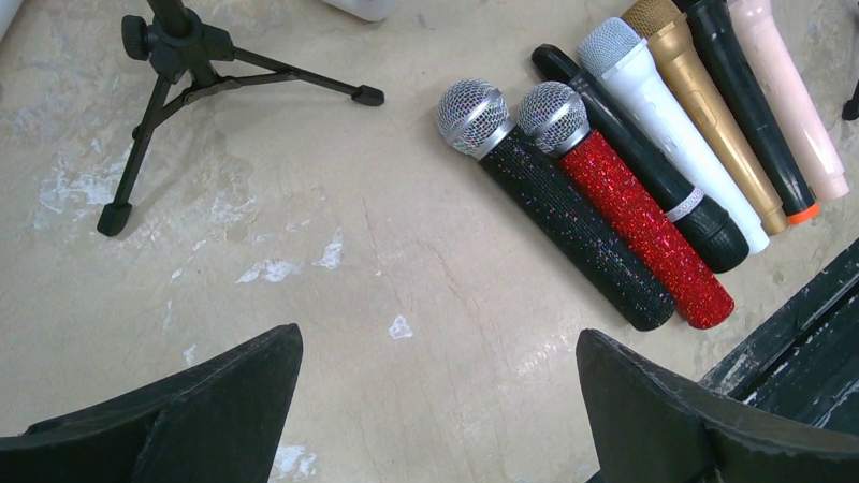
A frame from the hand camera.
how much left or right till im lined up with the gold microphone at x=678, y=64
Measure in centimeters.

right: 18.5 cm

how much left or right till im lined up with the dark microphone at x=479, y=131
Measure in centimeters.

right: 1.9 cm

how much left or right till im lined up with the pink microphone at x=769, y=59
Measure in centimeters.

right: 27.7 cm

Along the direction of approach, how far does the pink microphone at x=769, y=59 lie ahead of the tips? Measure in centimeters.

31.9 cm

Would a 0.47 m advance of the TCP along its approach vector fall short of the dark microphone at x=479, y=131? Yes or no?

no

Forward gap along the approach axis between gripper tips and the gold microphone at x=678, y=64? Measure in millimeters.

290 mm

